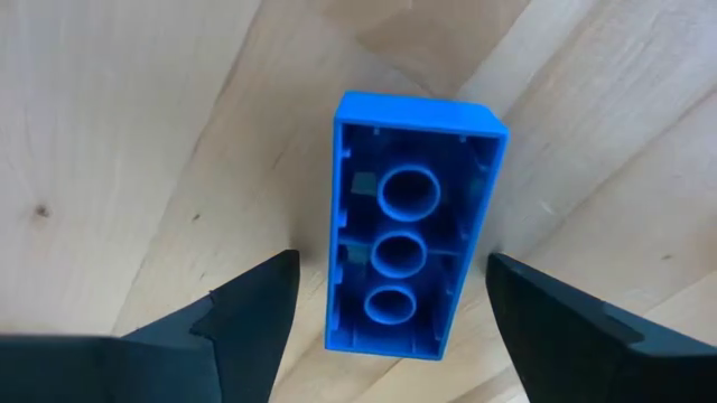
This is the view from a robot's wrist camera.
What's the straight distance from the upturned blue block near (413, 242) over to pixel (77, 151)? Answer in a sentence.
From the upturned blue block near (413, 242) to pixel (77, 151) it is 9 centimetres.
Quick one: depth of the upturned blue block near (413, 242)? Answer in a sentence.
The upturned blue block near (413, 242) appears at a camera distance of 9 centimetres.
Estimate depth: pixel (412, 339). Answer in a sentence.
The distance between the camera and pixel (412, 339) comes out to 10 centimetres.
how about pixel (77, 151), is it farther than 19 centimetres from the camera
no
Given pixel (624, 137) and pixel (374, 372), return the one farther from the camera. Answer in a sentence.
Looking at pixel (624, 137) and pixel (374, 372), the one further back is pixel (374, 372).
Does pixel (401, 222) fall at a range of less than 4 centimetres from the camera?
no
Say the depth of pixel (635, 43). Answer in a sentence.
As far as I can tell, pixel (635, 43) is 8 centimetres from the camera.
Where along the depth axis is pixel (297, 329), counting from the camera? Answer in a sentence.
The camera sees pixel (297, 329) at a depth of 13 centimetres.
